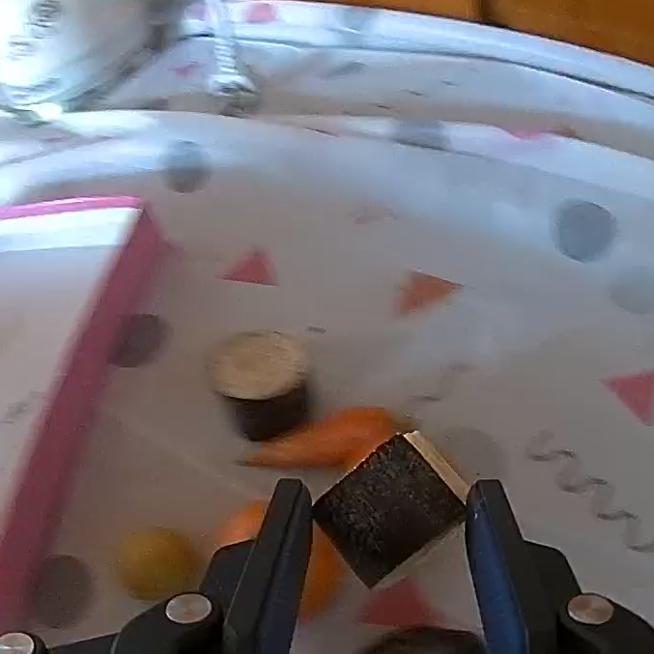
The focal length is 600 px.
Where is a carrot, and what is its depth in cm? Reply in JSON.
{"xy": [327, 440], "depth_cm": 21.3}
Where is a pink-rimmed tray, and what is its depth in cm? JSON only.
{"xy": [5, 310], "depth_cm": 28.3}
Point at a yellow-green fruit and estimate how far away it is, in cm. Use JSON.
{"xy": [156, 563], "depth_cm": 18.2}
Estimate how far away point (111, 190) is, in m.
0.33
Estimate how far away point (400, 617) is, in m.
0.19
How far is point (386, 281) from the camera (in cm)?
27.4
